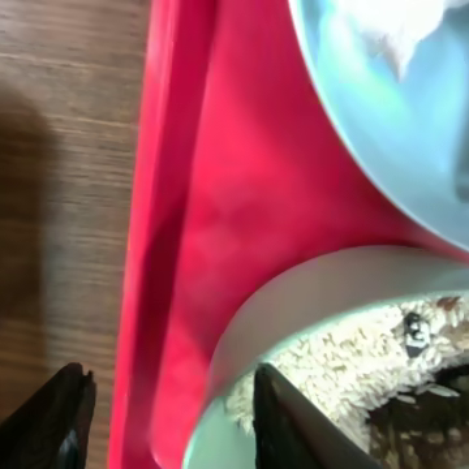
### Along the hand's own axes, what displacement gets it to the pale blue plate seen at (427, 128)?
The fingertips need to go 7.0 centimetres right, 4.9 centimetres up and 4.4 centimetres forward.

